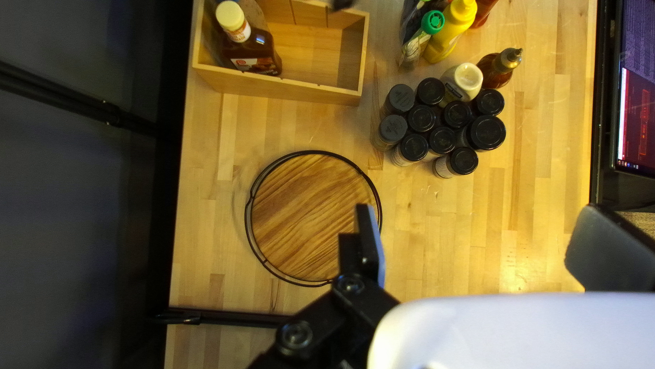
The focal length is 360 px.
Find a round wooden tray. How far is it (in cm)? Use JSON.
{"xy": [308, 190], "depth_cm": 64.8}
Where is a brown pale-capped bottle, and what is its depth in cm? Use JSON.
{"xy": [496, 64], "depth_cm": 53.6}
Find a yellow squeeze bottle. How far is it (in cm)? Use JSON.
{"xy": [462, 21], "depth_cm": 54.1}
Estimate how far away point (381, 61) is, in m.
0.677
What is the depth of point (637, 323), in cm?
7.4
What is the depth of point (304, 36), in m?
0.672
